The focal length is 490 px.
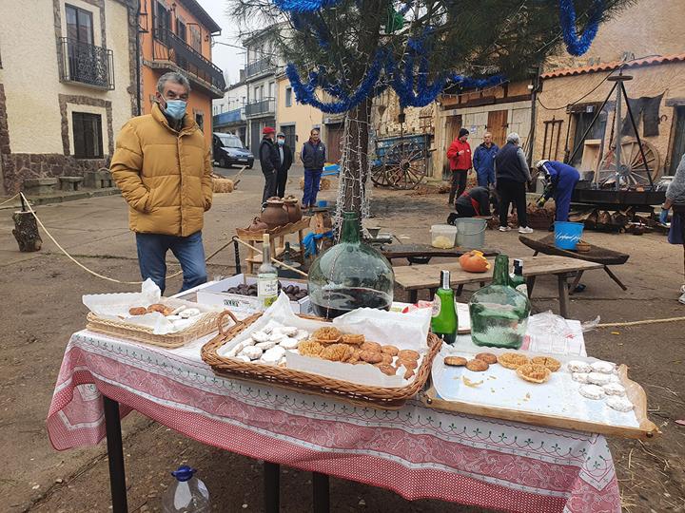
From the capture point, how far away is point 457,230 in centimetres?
503

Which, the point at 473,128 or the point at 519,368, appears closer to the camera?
the point at 519,368

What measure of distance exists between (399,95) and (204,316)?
3.53 metres

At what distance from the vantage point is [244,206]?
38.4ft

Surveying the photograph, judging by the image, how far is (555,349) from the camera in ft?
5.52

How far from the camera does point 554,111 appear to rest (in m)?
12.2

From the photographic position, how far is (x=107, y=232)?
26.9ft

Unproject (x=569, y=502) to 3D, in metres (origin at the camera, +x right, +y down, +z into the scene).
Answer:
(0.53, 0.58, 1.14)

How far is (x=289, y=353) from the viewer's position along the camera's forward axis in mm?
1350

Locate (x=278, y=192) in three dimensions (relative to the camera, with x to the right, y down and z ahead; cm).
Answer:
(-135, -135, 1020)

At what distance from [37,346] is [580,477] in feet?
12.6

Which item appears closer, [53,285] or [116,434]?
[116,434]

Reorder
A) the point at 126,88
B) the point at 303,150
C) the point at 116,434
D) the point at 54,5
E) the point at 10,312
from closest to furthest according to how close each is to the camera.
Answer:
the point at 116,434 < the point at 10,312 < the point at 303,150 < the point at 54,5 < the point at 126,88

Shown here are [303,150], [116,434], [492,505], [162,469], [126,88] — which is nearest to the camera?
[492,505]

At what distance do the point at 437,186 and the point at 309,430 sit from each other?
592 inches

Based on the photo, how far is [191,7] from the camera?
77.9ft

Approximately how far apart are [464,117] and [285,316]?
15664 millimetres

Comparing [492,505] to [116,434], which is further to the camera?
[116,434]

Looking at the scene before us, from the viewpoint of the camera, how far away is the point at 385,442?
1.33 metres

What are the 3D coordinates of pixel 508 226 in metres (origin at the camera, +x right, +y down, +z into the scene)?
(3.09, -0.56, 9.03)

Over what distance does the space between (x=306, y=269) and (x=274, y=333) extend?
3967mm

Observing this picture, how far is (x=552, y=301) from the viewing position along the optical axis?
16.2ft

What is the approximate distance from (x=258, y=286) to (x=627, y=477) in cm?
194
